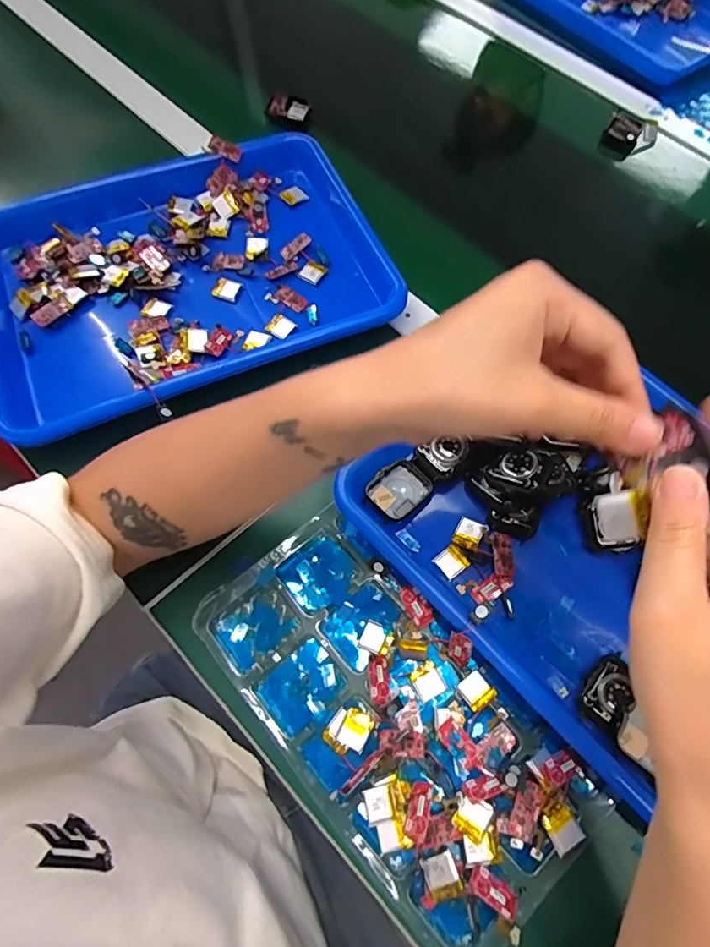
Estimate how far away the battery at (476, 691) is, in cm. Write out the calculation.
Endpoints: (464, 677), (487, 705)
Actual size ≈ 2.3 cm
Size in the image = sqrt((487 - 464)^2 + (705 - 677)^2) = 36 px
Focal length ≈ 470 px
Depth = focal length * actual size / size in the image = 470 * 2.3 / 36 = 30.0 cm
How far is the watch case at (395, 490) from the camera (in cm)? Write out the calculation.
Endpoints: (377, 510), (420, 469)
Actual size ≈ 4.2 cm
Size in the image = sqrt((420 - 377)^2 + (510 - 469)^2) = 59 px
Depth = focal length * actual size / size in the image = 470 * 4.2 / 59 = 33.5 cm
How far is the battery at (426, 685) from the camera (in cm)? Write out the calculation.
Endpoints: (419, 666), (435, 698)
Actual size ≈ 2.3 cm
Size in the image = sqrt((435 - 419)^2 + (698 - 666)^2) = 36 px
Depth = focal length * actual size / size in the image = 470 * 2.3 / 36 = 30.0 cm
